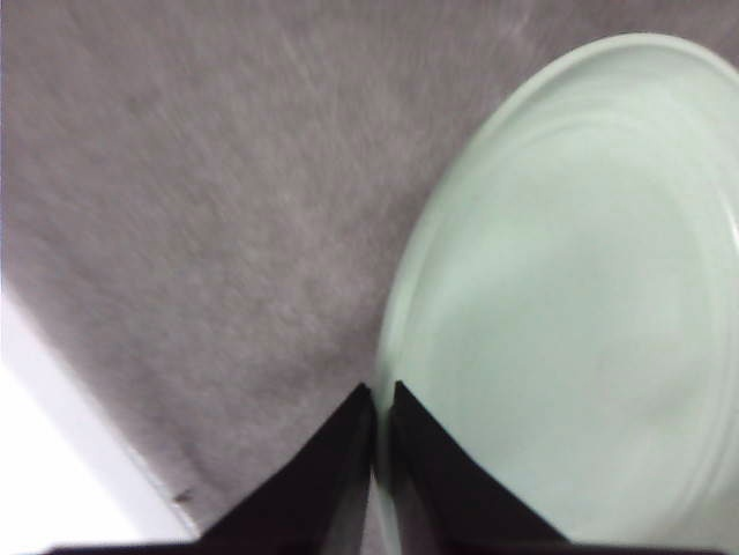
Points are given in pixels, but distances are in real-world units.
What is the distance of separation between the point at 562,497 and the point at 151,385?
6.51 inches

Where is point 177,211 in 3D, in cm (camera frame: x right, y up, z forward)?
(-8.3, 2.7, 21.5)

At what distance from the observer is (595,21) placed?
0.249 meters

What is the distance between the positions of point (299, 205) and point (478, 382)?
113 mm

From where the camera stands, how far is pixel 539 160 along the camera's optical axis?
151 mm

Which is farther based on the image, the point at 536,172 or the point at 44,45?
the point at 44,45

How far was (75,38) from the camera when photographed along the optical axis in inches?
7.92

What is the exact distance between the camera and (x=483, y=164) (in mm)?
140

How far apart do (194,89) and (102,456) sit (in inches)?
6.12

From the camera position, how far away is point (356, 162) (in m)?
0.228

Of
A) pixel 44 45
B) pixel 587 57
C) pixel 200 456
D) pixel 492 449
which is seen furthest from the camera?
pixel 200 456

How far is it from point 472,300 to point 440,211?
0.029 m

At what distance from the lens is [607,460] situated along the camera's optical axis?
183 millimetres

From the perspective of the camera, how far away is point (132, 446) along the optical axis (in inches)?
8.69

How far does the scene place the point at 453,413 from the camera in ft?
0.496

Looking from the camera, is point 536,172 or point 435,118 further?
point 435,118

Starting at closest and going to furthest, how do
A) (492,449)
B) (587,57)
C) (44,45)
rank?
1. (587,57)
2. (492,449)
3. (44,45)

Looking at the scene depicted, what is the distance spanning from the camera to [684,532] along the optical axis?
0.186 meters

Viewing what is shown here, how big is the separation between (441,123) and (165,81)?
11.6 centimetres

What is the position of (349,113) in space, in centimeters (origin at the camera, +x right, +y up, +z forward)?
(-1.3, 7.0, 22.5)

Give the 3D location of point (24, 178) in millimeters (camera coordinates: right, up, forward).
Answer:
(-137, 37, 202)

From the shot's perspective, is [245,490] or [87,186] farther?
[245,490]

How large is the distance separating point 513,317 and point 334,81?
130mm
